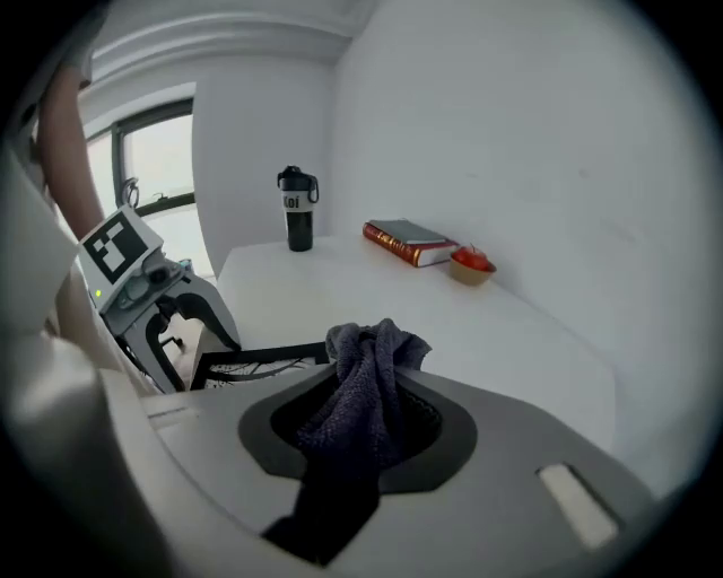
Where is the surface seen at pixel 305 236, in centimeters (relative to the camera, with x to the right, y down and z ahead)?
(-15.2, -13.3, 44.3)

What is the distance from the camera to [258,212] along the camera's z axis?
3.896 feet

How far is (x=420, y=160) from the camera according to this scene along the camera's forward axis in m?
0.498

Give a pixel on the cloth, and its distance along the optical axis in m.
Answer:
(367, 362), 0.088 m

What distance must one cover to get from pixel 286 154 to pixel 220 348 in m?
1.478

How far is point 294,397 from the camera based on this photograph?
0.062m

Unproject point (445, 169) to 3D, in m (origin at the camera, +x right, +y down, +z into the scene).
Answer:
(0.256, -0.353, 0.434)

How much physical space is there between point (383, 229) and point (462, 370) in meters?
0.434

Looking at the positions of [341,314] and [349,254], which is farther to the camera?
[349,254]

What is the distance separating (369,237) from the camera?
565mm

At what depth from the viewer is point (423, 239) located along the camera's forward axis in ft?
1.408

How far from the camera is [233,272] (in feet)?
1.122

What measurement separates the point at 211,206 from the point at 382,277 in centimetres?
149.7

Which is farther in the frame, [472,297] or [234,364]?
[472,297]

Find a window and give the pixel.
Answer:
(153, 169)

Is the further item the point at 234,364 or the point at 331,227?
the point at 331,227

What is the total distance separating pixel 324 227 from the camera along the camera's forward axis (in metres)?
1.535

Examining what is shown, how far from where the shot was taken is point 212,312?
16.3 cm

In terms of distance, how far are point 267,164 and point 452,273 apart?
146.7 cm
